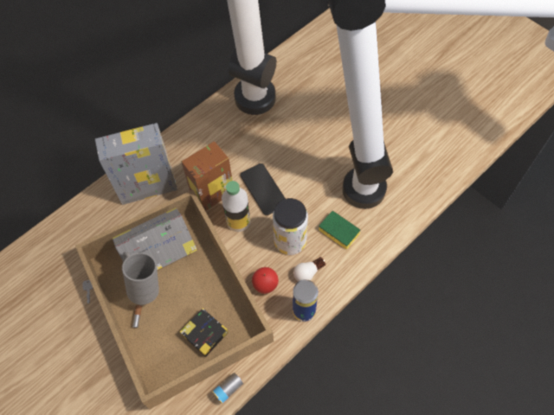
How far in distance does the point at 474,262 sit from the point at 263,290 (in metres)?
1.301

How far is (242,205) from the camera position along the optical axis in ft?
4.466

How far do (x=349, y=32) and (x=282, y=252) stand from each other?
1.989 feet

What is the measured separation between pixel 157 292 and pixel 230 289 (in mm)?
171

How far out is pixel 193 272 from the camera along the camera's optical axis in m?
1.412

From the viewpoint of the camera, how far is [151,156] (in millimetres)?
1369

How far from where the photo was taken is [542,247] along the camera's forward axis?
239.3cm

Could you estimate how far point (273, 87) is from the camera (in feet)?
5.344

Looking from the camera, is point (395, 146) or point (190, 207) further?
point (395, 146)

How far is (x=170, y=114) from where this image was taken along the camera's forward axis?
274.1cm

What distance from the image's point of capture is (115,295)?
138.9 centimetres

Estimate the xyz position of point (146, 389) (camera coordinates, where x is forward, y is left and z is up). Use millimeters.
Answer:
(1282, 280, -391)

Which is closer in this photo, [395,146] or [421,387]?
[395,146]

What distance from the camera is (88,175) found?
102.18 inches

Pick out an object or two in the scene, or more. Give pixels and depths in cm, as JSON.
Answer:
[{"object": "mug", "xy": [139, 271], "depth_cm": 133.7}, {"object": "phone", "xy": [262, 188], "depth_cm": 151.1}, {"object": "box", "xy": [204, 332], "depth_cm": 131.7}]

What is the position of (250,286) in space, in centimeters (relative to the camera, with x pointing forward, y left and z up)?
(139.6, 6.2, -18.5)

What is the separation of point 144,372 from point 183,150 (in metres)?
0.584

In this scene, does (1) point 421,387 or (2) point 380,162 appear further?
(1) point 421,387
